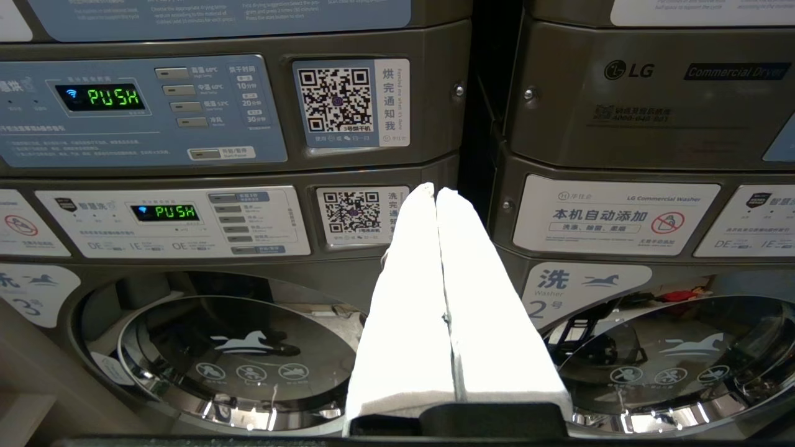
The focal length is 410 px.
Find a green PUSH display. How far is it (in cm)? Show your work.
Pixel: (112, 97)
Edge pixels: (61, 98), (139, 96)
Size in the image = sqrt((139 - 61)^2 + (98 - 96)^2) = 78 px
True size ≈ 7.1 cm
Depth = focal length * true size / size in the image = 410 * 7.1 / 78 = 37.3 cm
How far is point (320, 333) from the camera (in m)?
0.666
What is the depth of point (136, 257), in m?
0.509
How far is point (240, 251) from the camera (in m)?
0.498
